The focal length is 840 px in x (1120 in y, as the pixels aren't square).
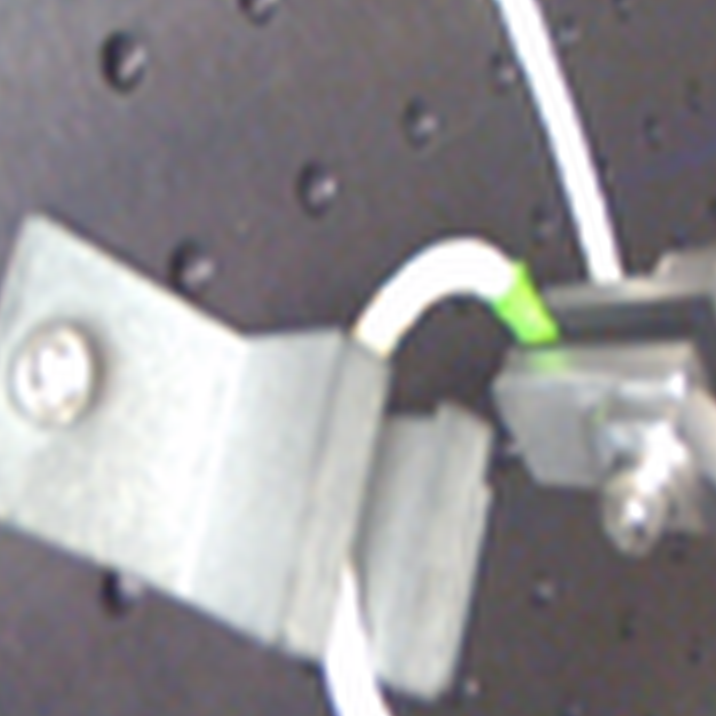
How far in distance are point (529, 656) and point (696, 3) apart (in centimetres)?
14.1

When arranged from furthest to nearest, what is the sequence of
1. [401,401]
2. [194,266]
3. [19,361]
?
1. [401,401]
2. [194,266]
3. [19,361]

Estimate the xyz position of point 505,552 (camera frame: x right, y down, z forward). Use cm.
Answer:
(2.8, 2.8, 15.7)

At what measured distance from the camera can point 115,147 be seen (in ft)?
0.364

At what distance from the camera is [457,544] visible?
0.110 metres

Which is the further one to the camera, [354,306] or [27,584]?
[354,306]

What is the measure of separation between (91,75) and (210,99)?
1.9cm

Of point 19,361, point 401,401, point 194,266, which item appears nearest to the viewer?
point 19,361

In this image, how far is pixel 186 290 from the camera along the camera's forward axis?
0.120m

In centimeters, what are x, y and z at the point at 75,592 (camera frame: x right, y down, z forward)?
(-3.8, 2.4, 10.6)

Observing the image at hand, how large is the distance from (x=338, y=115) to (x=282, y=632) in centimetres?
6.7

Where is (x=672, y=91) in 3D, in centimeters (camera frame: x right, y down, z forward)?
(8.0, -5.1, 19.9)

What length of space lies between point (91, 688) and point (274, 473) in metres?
0.035

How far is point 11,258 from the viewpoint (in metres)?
0.102

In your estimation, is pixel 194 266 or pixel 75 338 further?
pixel 194 266

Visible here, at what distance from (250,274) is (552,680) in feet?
0.302

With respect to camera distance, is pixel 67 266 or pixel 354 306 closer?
pixel 67 266

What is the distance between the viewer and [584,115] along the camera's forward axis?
0.576ft

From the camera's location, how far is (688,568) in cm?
19.9

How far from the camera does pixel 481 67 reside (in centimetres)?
15.5

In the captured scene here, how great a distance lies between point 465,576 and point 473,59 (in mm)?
79

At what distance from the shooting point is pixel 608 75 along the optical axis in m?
0.182

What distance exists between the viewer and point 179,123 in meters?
0.117
